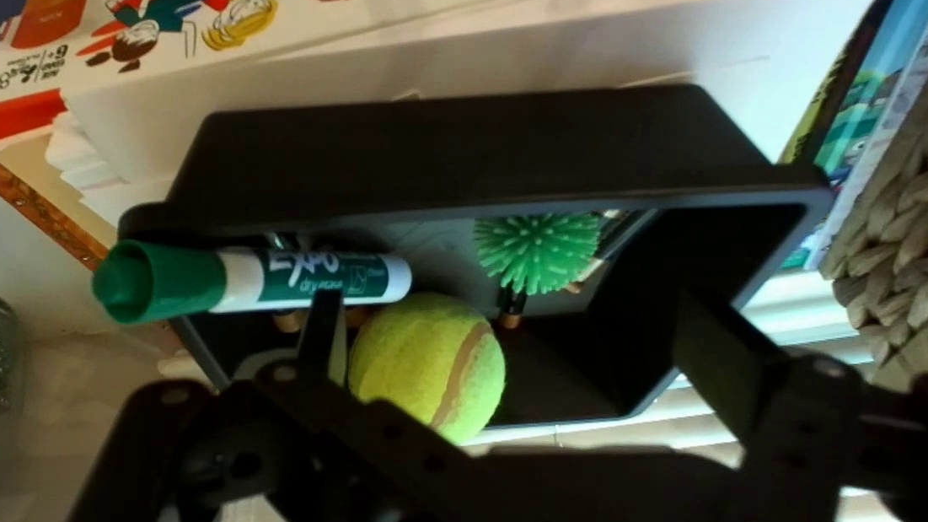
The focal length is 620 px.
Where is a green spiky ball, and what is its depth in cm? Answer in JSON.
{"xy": [533, 247], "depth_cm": 18.1}
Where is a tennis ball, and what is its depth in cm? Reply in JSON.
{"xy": [425, 361], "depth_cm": 22.2}
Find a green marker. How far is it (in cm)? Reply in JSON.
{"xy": [159, 281], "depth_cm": 13.0}
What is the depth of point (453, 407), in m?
0.22
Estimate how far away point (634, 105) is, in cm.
16.8
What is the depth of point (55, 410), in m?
0.48
